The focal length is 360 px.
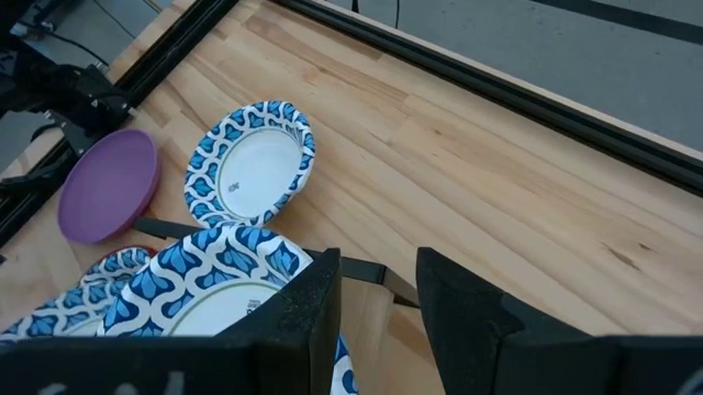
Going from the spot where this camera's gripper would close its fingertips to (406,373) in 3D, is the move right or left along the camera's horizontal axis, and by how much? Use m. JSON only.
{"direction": "right", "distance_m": 0.043}

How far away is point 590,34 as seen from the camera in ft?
4.276

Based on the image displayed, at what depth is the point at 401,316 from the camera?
1.139 feet

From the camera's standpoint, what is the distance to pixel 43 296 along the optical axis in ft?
1.733

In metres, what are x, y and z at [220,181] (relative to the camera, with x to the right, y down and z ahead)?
(-0.178, -0.025, 0.493)

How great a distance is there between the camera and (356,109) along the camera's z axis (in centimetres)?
47.2

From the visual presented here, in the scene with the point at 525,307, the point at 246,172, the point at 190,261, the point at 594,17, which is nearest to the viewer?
the point at 525,307

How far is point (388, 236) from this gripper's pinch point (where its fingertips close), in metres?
0.279

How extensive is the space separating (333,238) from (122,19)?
9.748 feet

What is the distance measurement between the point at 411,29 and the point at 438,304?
1.742m

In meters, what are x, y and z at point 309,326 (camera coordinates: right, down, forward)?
(-0.007, 0.022, 0.061)

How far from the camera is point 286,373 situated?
4.7 centimetres

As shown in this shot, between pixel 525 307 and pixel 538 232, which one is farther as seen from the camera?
pixel 538 232

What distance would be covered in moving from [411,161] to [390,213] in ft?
0.218

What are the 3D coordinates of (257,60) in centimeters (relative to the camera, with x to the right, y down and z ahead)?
(-14.9, -22.7, 58.2)

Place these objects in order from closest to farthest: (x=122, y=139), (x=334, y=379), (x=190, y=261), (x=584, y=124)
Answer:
(x=334, y=379), (x=190, y=261), (x=584, y=124), (x=122, y=139)

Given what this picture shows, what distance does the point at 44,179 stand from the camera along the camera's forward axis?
609 mm

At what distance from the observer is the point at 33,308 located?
0.526m

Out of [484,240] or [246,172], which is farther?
[246,172]

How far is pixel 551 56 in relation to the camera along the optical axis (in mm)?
1319

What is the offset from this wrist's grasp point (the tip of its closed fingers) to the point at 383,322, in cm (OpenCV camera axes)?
(1.1, 5.6, 10.7)

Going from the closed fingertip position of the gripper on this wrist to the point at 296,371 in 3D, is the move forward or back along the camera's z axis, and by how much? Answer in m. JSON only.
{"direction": "back", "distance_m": 0.057}

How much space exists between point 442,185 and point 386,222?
72 mm

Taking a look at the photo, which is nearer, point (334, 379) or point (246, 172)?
point (334, 379)

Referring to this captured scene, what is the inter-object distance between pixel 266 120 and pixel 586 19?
1439mm

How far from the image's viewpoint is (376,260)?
37.9 centimetres

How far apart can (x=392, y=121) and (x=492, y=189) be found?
149mm
